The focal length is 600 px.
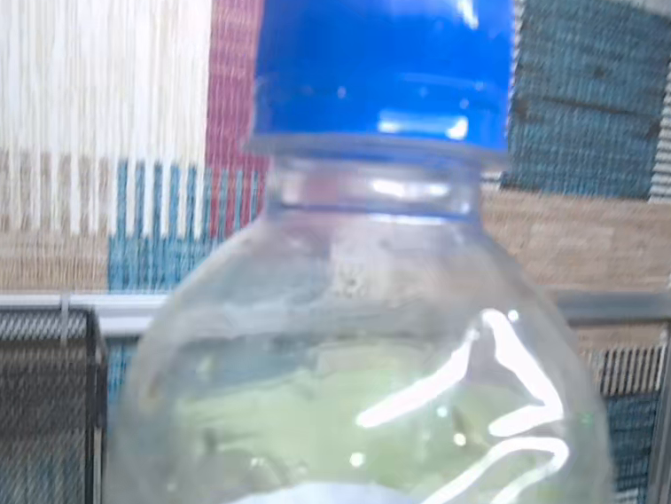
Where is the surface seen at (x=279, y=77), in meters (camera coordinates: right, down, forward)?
(-0.007, -0.021, 0.079)

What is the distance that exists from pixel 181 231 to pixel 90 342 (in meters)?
0.121

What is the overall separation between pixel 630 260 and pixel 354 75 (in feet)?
2.717

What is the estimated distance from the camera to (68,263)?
19.98 inches

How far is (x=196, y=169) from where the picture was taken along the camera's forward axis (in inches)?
21.28

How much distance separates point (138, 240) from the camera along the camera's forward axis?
530mm

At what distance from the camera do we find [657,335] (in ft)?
2.778

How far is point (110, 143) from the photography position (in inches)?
19.97

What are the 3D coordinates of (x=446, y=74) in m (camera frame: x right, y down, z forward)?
(0.013, -0.020, 0.074)

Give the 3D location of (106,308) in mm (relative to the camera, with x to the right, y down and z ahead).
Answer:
(-191, 45, 495)

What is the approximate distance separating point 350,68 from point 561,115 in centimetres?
70.4

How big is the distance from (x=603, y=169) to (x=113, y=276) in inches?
23.28

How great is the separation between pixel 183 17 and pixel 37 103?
13.6 centimetres

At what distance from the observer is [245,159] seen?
0.558 m

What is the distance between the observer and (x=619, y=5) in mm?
727

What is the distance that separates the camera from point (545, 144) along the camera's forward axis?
70.9 cm

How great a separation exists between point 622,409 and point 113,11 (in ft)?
2.581

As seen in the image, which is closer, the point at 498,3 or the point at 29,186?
the point at 498,3

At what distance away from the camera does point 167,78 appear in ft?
1.700
